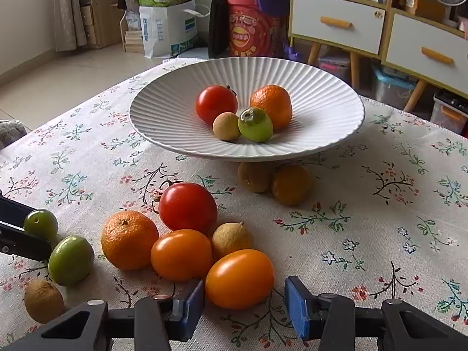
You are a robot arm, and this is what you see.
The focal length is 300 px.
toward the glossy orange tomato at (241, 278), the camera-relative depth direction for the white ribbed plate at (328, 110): closer
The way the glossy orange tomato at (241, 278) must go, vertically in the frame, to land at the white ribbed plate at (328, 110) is up.
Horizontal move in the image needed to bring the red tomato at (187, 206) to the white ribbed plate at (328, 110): right.
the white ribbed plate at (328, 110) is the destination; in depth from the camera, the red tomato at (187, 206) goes farther
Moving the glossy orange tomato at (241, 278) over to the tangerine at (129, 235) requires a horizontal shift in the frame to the left.
